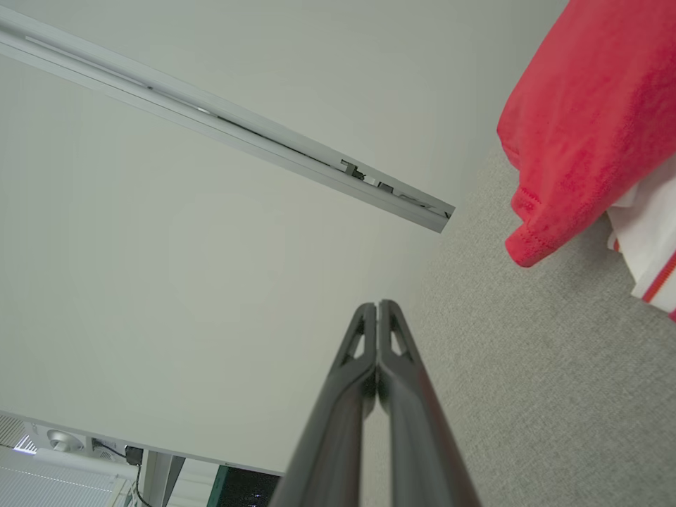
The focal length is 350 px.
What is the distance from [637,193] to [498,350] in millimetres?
125

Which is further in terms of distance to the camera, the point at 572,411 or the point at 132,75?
the point at 132,75

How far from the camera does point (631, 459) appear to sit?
0.12 m

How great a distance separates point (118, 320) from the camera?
2.939 feet

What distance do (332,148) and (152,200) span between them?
39.0 cm

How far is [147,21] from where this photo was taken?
2.084 ft

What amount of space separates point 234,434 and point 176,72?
959 mm

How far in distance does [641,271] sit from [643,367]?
4.3cm

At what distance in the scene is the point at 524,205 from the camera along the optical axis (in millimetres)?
198

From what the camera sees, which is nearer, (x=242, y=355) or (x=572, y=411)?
(x=572, y=411)

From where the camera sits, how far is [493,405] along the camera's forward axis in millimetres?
209

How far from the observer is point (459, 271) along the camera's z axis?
33.2cm

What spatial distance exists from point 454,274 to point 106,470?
1.90 m

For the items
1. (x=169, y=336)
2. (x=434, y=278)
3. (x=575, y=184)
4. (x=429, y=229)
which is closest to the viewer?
(x=575, y=184)

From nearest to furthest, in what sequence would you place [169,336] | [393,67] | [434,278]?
1. [434,278]
2. [393,67]
3. [169,336]

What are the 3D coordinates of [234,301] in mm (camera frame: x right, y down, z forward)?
(-247, 118, 857)

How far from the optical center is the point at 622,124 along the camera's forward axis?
0.13m

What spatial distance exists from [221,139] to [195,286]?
0.35 metres

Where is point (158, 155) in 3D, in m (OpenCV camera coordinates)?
(-0.347, -0.188, 0.727)

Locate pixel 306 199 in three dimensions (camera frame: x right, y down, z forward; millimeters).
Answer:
(-64, -110, 741)

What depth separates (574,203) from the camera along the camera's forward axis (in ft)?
0.49

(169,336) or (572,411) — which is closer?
(572,411)

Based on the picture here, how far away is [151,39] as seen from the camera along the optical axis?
64.6 centimetres
